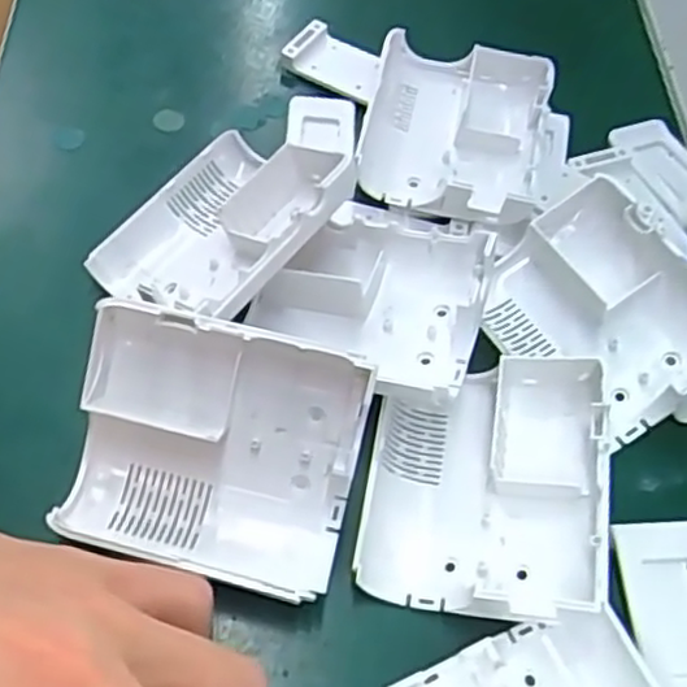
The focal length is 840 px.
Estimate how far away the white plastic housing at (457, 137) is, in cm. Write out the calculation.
Opposite edges: (363, 117), (540, 153)
Actual size ≈ 7.2 cm
Size in the image = √((540 - 363)² + (153 - 117)²) = 181 px
Depth = focal length × actual size / size in the image = 840 × 7.2 / 181 = 33.4 cm
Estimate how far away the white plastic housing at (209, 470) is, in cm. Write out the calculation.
Opposite edges: (81, 403), (355, 468)
Actual size ≈ 8.0 cm
Size in the image = √((355 - 81)² + (468 - 403)²) = 282 px
Depth = focal length × actual size / size in the image = 840 × 8.0 / 282 = 23.8 cm
